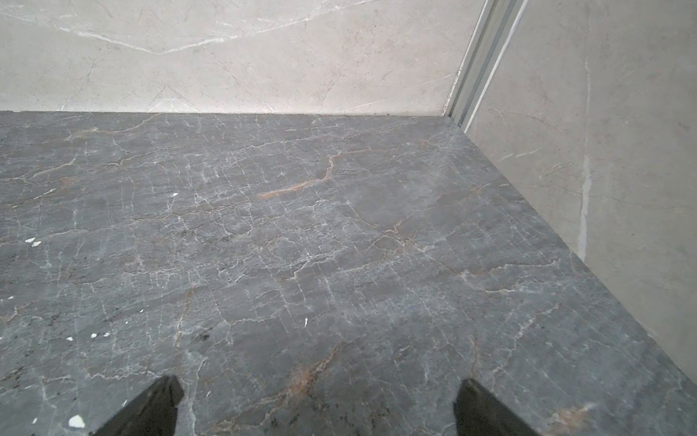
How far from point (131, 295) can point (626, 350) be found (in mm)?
359

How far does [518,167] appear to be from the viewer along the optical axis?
398 millimetres

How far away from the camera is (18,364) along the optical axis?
14.5 cm

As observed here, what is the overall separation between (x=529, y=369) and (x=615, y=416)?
0.163 feet

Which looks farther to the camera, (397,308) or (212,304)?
(397,308)

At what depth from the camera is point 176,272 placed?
203 mm

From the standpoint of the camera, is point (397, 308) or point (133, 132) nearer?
point (397, 308)

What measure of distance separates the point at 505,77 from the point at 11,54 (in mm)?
613

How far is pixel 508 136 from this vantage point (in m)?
0.412

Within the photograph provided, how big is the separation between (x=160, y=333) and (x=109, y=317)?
0.125ft

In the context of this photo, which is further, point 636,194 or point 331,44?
point 331,44

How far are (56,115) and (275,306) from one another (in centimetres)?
38.8

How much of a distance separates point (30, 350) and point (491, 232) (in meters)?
0.364

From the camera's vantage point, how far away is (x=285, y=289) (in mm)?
210

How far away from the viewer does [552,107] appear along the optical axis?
0.358 meters

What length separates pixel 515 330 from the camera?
0.221 metres

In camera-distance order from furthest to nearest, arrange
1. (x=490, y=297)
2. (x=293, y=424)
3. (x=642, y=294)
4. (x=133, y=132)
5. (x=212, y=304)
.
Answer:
(x=133, y=132)
(x=642, y=294)
(x=490, y=297)
(x=212, y=304)
(x=293, y=424)

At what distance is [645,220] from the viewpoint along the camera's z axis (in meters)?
0.282

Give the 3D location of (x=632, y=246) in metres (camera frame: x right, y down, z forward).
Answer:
(0.258, 0.025, 0.290)

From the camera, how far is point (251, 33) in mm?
355

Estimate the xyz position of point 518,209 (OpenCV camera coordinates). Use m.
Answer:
(0.182, -0.008, 0.331)

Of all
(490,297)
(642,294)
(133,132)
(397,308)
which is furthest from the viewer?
(133,132)

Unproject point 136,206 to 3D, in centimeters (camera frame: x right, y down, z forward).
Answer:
(-19.4, -0.9, 24.1)
